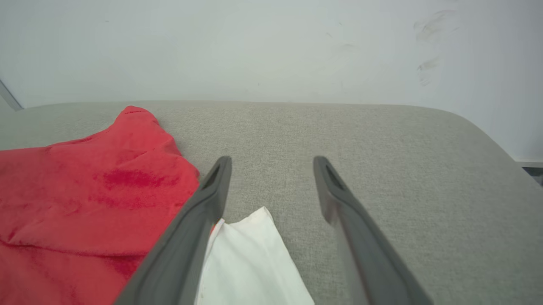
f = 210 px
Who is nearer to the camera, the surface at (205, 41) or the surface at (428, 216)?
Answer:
the surface at (428, 216)
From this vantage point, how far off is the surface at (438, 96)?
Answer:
54.8 centimetres
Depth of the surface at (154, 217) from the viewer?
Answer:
20.5 centimetres
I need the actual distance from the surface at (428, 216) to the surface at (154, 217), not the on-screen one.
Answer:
27.3 centimetres
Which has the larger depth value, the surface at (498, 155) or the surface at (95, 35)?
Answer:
the surface at (95, 35)
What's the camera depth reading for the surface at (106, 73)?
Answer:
64.9 centimetres
